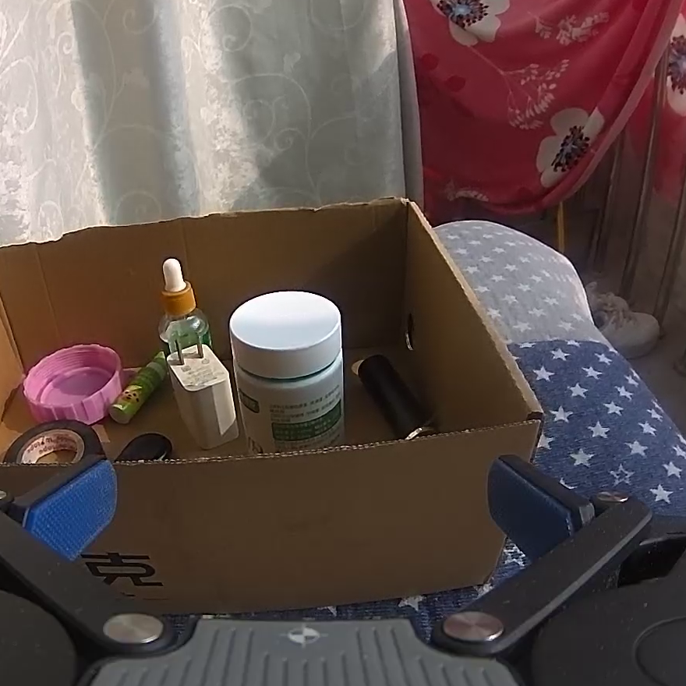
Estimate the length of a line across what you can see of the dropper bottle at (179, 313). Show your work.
Real size ≈ 5.7 cm
Edge pixels: (167, 258), (188, 349)
Size in the image = sqrt((188 - 167)^2 + (349 - 258)^2) = 93 px
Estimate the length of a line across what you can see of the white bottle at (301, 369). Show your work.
Real size ≈ 4.8 cm
Edge pixels: (235, 375), (342, 366)
Size in the image = sqrt((342 - 235)^2 + (375 - 366)^2) = 107 px
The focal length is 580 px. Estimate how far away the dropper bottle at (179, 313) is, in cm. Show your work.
Depth = focal length * real size / size in the image = 580 * 5.7 / 93 = 35.5 cm
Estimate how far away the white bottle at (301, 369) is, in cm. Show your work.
Depth = focal length * real size / size in the image = 580 * 4.8 / 107 = 26.0 cm
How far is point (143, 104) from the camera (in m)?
0.87
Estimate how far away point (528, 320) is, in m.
0.43
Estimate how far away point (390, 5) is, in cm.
97.8
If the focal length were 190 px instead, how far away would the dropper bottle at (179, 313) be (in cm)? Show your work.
Depth = focal length * real size / size in the image = 190 * 5.7 / 93 = 11.6 cm
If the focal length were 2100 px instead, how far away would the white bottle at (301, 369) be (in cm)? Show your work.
Depth = focal length * real size / size in the image = 2100 * 4.8 / 107 = 94.2 cm
